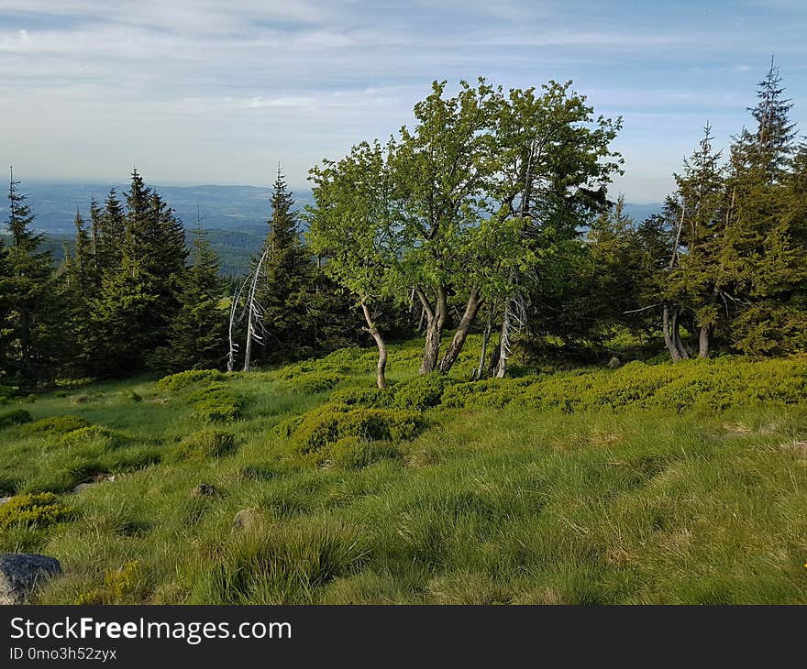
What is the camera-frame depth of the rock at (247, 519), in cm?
525.0
